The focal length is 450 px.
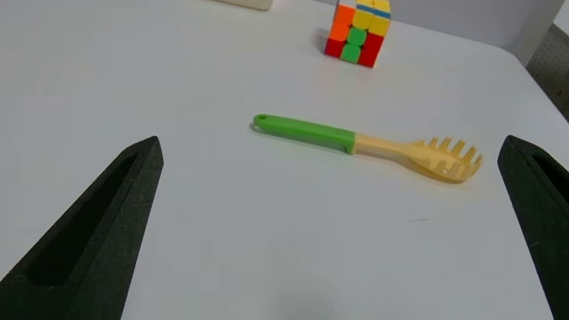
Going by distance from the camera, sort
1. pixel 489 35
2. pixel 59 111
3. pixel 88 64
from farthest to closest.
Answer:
pixel 489 35, pixel 88 64, pixel 59 111

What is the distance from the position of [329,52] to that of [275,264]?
292mm

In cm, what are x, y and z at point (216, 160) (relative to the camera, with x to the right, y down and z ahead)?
(-4.6, 0.0, 30.2)

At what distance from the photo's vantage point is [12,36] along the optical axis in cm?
37.6

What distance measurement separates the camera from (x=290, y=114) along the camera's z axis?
0.368 meters

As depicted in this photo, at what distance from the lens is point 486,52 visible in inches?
22.81

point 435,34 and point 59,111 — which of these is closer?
point 59,111

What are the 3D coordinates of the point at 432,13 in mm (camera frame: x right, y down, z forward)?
(205, -202, 613)

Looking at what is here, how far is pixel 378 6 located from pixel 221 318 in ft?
1.200

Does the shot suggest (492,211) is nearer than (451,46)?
Yes

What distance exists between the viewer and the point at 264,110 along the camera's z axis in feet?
1.198

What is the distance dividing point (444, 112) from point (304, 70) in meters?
0.142

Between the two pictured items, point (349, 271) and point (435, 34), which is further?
point (435, 34)

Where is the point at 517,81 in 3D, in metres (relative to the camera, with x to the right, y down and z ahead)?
(0.280, -0.095, 0.530)

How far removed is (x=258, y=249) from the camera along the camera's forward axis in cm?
24.9

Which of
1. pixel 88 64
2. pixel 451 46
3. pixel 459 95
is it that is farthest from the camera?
pixel 451 46

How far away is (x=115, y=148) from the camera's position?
0.293 m

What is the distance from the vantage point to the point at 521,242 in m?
0.299

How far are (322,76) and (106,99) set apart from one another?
0.657 ft

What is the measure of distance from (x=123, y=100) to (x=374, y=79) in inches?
9.62

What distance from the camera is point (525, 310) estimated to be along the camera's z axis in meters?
0.252

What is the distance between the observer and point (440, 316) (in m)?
0.237

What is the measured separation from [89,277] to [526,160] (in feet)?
0.314
